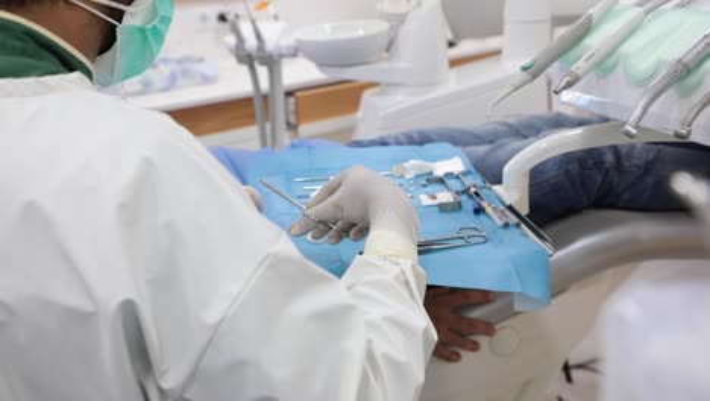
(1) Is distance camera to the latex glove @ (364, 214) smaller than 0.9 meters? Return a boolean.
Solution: False
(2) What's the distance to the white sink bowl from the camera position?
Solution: 2.59 meters
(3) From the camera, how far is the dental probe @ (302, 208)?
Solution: 1.85 meters
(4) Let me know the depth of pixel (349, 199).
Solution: 1.75 meters
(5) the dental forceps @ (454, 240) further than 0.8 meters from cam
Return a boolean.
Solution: True
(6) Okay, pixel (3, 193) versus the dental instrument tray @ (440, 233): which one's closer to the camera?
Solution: Pixel (3, 193)
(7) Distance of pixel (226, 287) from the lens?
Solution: 1.32 meters
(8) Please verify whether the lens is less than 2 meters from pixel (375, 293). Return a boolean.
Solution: True
